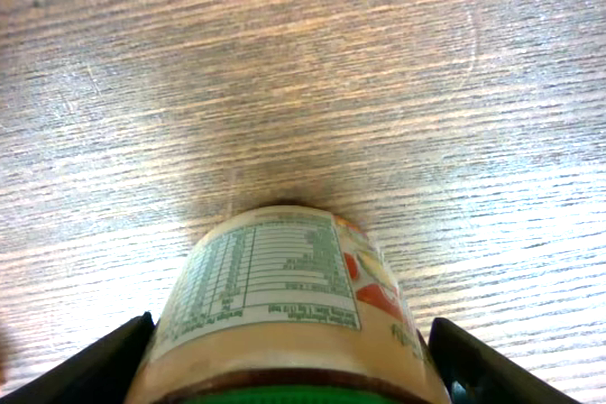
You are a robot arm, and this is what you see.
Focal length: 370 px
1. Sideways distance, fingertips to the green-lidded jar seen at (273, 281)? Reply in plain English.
The left-right offset of the green-lidded jar seen at (273, 281) with respect to the end effector is 0.3 cm to the left.
